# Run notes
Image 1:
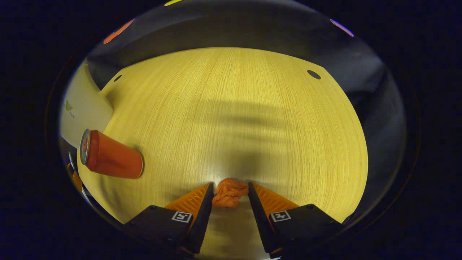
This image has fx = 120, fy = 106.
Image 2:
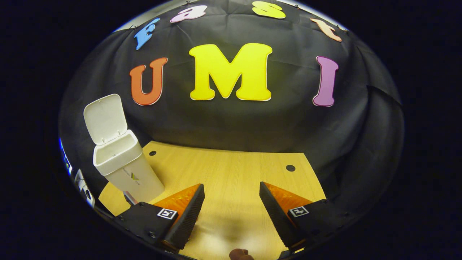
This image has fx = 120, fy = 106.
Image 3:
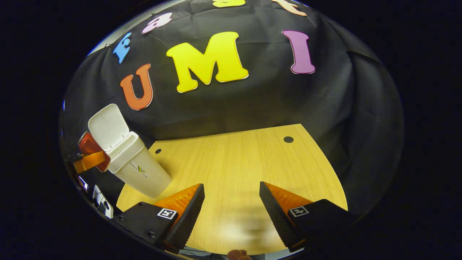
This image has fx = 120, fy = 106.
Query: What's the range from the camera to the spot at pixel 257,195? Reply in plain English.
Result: 13.4 inches.
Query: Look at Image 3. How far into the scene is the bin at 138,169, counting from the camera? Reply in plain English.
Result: The bin at 138,169 sits about 12.0 inches away.
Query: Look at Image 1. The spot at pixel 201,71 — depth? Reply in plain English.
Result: Estimated at 9.1 inches.
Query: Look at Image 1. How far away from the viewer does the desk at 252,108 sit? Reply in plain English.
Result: 7.4 inches, roughly.
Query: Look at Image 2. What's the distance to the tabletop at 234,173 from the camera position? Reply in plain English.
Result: I'd estimate 20.0 inches.
